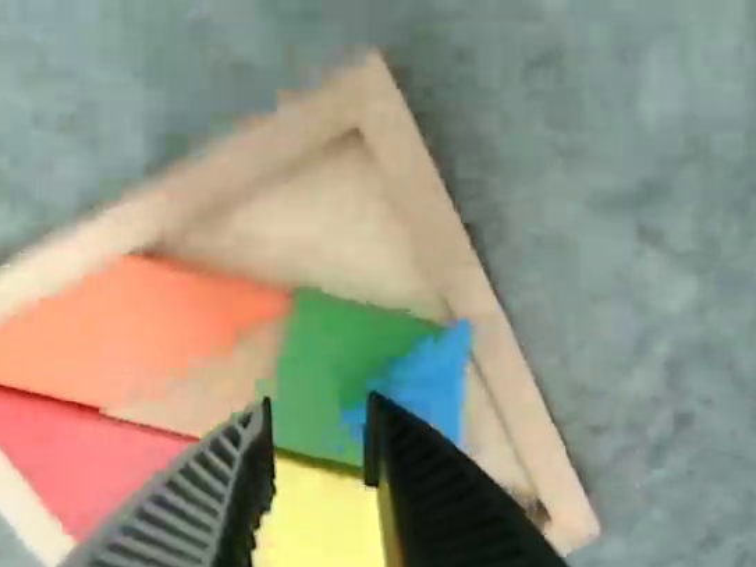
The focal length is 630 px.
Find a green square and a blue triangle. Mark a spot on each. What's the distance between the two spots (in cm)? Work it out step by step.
Green square: at (341, 342), depth ≈ 13.5 cm
Blue triangle: at (425, 382), depth ≈ 13.2 cm
Gap across the image ≈ 1.9 cm
Depth gap = 13.5 − 13.2 = 0.3 cm
Straight-line distance = √(gap across the image² + depth gap²) = √(1.9² + 0.3²) = 1.9 cm
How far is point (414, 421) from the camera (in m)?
0.118
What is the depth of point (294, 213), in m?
0.129
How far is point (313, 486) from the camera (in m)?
0.146
